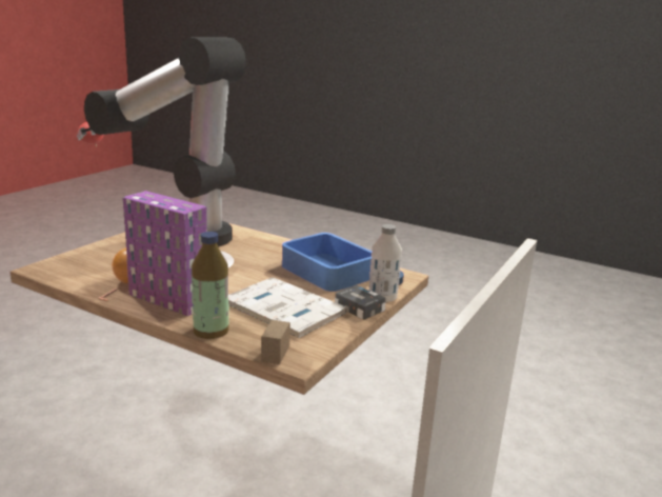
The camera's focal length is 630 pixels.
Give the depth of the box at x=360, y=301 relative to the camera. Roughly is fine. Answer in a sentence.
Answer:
From the lens, the box at x=360, y=301 is about 1.3m away.
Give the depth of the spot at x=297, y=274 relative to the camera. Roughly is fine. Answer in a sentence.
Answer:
From the lens, the spot at x=297, y=274 is about 1.5m away.
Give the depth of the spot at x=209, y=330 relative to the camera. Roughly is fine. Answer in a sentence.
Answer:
From the lens, the spot at x=209, y=330 is about 1.2m away.
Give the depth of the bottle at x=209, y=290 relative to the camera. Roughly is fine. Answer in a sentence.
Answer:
From the lens, the bottle at x=209, y=290 is about 1.1m away.
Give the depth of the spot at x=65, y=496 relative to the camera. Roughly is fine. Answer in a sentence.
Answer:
From the lens, the spot at x=65, y=496 is about 1.8m away.
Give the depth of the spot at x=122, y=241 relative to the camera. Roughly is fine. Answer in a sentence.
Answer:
From the lens, the spot at x=122, y=241 is about 1.6m away.
